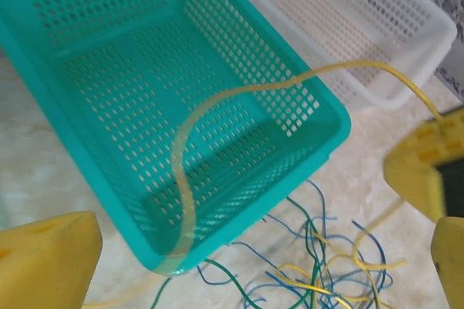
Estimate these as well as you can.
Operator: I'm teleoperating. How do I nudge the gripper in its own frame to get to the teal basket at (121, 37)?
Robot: left 0.204m; down 0.043m; forward 0.393m
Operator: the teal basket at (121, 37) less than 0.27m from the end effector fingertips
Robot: no
